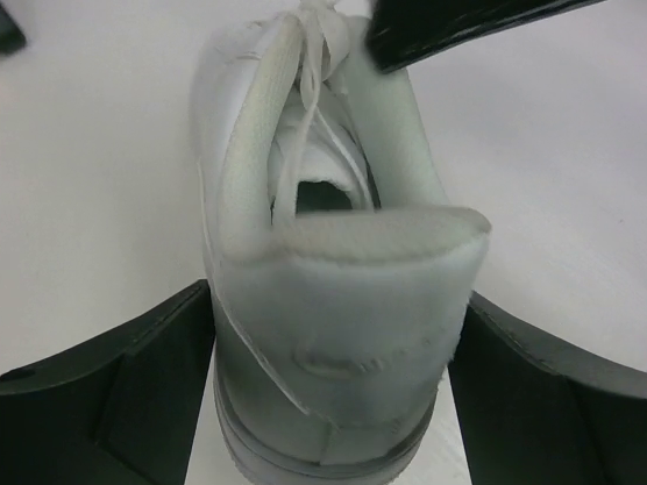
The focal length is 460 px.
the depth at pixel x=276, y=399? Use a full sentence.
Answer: In camera coordinates, pixel x=276, y=399 has a depth of 11.8 cm.
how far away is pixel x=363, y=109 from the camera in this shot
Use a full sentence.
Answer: Judging by eye, pixel x=363, y=109 is 13.8 cm from the camera.
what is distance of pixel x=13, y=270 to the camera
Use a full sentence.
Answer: In this image, the depth of pixel x=13, y=270 is roughly 27.3 cm.
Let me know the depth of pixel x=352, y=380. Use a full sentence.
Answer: In camera coordinates, pixel x=352, y=380 has a depth of 10.6 cm.
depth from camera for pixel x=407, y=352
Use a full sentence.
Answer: Along the camera's viewing axis, pixel x=407, y=352 is 10.6 cm out.
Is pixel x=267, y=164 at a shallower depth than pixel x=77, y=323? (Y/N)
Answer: Y
